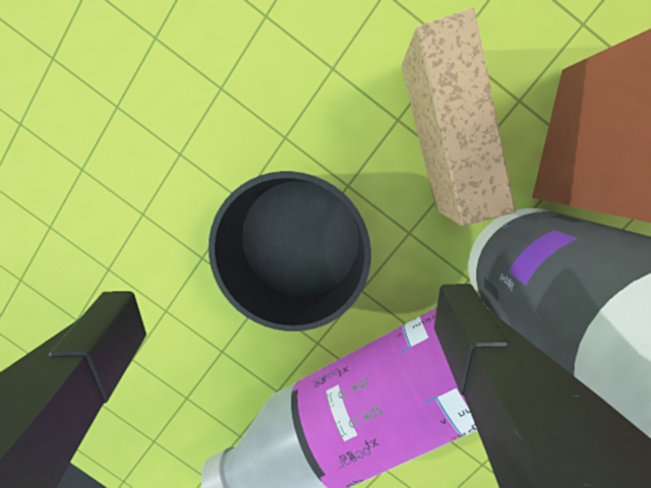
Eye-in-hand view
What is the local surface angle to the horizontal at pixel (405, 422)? approximately 8 degrees
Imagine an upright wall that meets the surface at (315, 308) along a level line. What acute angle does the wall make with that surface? approximately 5 degrees
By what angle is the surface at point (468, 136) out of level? approximately 0 degrees
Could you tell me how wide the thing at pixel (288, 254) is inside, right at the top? approximately 2.9 inches
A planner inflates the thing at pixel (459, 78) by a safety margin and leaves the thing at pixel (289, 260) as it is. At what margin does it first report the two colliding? approximately 1.5 inches
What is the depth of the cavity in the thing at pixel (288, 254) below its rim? approximately 1.4 inches
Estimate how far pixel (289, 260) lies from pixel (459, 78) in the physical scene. approximately 5.1 inches
